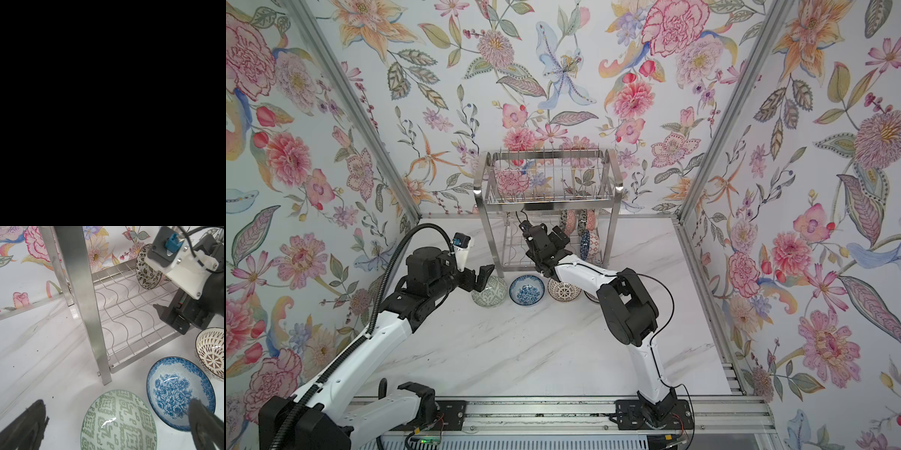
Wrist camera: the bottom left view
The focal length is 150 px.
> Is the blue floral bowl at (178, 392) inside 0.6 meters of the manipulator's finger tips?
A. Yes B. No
A
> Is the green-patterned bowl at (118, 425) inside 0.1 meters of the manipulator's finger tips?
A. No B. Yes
A
